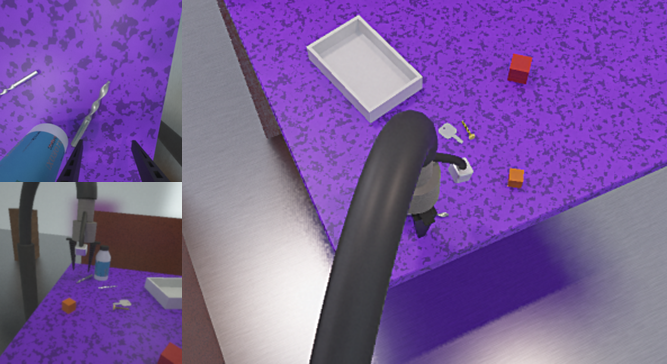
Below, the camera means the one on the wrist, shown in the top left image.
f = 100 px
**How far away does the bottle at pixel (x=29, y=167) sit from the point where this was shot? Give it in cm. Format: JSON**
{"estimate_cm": 7}

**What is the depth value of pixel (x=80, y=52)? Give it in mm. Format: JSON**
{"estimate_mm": 102}

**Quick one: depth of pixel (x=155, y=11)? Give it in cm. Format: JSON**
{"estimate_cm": 9}

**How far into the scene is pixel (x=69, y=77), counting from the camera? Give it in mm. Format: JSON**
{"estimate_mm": 109}

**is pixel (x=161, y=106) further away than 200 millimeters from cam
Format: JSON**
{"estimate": false}

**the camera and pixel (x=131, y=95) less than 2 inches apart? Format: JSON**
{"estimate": false}

